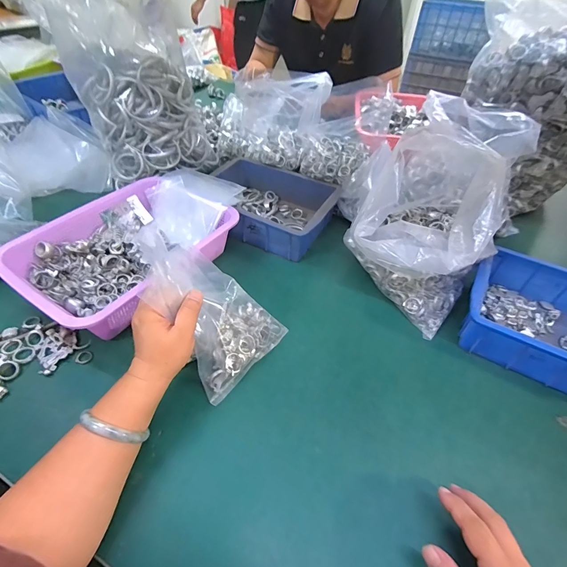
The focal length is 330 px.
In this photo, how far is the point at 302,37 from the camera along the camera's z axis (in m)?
1.042

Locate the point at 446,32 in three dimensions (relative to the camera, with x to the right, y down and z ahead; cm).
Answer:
(101.1, -155.9, 204.1)

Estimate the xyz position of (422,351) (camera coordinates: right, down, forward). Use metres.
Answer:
(0.195, 0.095, 0.459)

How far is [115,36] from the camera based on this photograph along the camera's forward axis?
62.0 centimetres

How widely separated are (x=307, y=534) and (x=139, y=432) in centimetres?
19.1

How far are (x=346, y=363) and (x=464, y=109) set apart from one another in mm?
524

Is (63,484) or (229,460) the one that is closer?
(63,484)

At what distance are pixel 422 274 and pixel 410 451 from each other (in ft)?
0.769

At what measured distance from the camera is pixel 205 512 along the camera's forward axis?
0.324 metres

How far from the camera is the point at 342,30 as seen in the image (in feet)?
3.242

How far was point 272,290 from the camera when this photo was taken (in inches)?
20.87

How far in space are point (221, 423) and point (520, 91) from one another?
76.5cm

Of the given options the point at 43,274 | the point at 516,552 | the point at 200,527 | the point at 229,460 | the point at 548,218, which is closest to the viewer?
the point at 516,552

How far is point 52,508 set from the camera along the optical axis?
0.268m

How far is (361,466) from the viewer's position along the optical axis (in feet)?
1.174

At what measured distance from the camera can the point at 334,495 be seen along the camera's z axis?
0.338 metres

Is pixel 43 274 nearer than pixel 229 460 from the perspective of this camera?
No

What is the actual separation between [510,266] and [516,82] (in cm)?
36.0

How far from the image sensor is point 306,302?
522 millimetres

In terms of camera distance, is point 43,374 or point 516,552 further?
point 43,374

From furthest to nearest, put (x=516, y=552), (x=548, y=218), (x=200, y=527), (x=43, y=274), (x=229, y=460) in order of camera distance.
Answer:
(x=548, y=218) → (x=43, y=274) → (x=229, y=460) → (x=200, y=527) → (x=516, y=552)

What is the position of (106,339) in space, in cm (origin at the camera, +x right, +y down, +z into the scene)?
(-23.4, 7.4, 43.5)

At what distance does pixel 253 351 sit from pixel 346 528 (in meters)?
0.209
